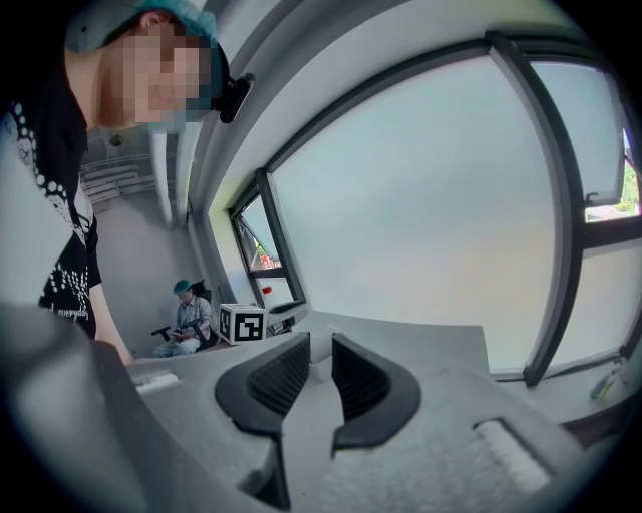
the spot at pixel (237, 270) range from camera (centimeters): 170.6
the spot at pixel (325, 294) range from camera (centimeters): 117.3
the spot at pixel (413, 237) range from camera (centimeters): 66.8
